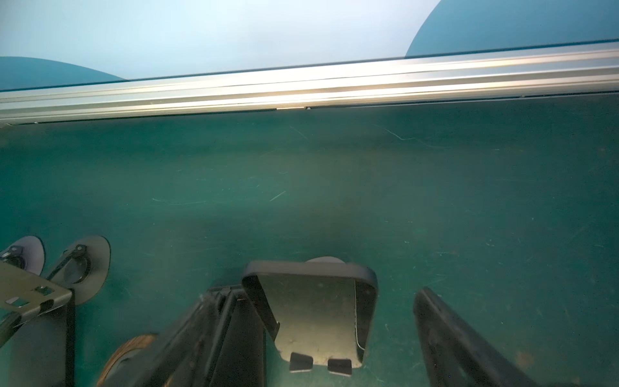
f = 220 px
Question: Need to align with the empty grey stand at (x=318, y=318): what's my horizontal and vertical correction? Reply in plain English.
Answer: 0.006 m right and 0.045 m down, then it's aligned.

Question: Going 0.01 m along the direction the fingers point: short of the empty grey stand still?
Answer: Yes

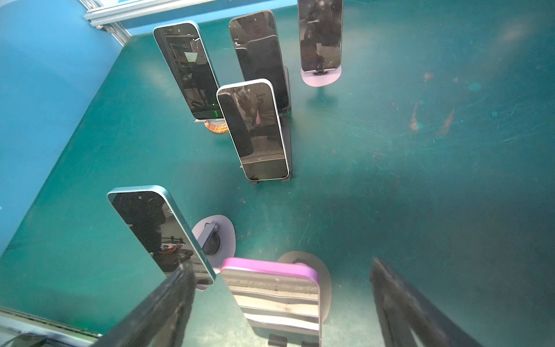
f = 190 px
Question: Need to align with the pink-edged phone at (x=276, y=297): what's my horizontal and vertical correction? Reply in plain English.
Answer: 0.001 m left and 0.067 m down, then it's aligned.

Question: Going 0.067 m along the direction the fingers point: short of the pink-edged phone at (x=276, y=297) still?
Answer: No

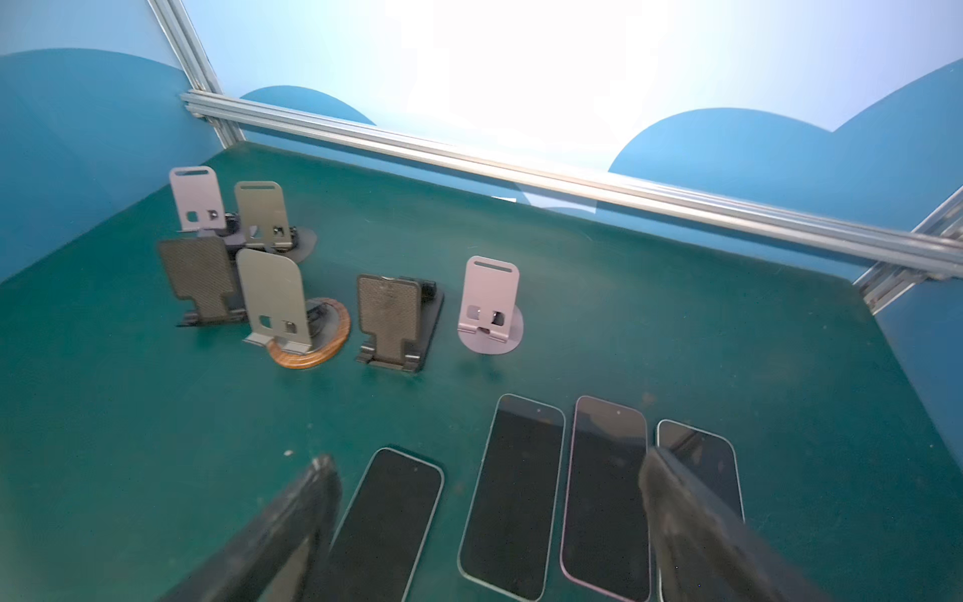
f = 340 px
Question: Need to align with the flat phone: what's my horizontal and vertical correction? Reply in plain English.
Answer: 0.029 m right and 0.211 m down, then it's aligned.

Question: Going 0.09 m along the direction the fingers point: short of the flat phone still?
Answer: Yes

